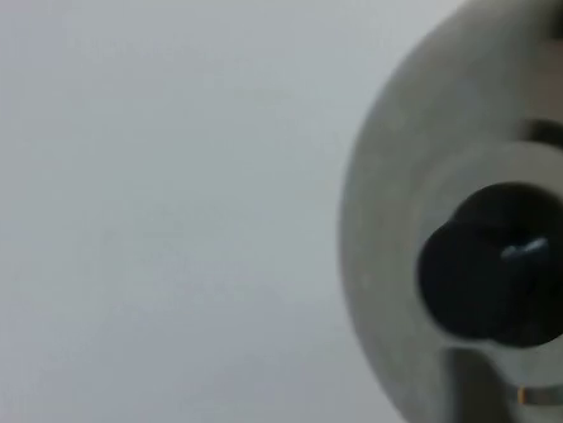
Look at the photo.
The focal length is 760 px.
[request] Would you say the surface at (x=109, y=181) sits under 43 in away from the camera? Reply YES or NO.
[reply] YES
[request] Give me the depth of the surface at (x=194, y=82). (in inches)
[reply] 19.6 in
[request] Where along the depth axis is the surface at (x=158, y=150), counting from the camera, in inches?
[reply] 19.5 in
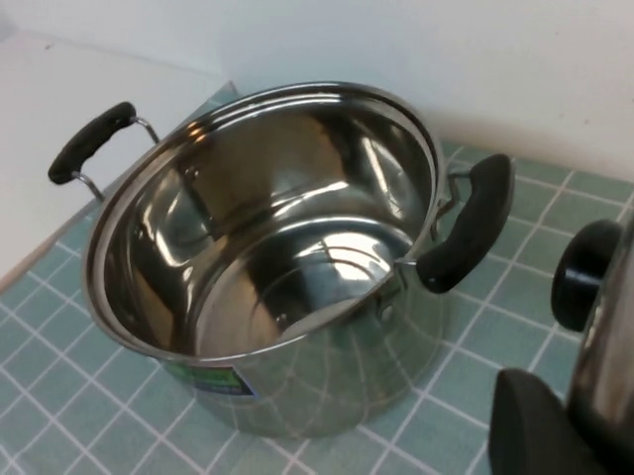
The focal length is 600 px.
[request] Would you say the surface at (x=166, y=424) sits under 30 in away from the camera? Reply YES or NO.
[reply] YES
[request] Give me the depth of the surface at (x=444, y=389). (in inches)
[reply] 15.4 in
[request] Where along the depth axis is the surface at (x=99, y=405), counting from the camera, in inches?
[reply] 18.5 in
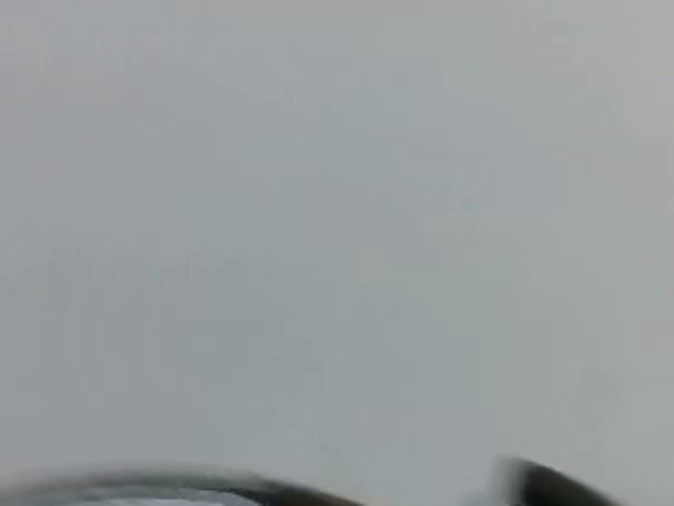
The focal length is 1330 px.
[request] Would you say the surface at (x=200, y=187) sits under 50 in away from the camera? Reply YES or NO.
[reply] YES
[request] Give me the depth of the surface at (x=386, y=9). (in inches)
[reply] 22.9 in
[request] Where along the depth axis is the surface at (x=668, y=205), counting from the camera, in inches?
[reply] 26.5 in
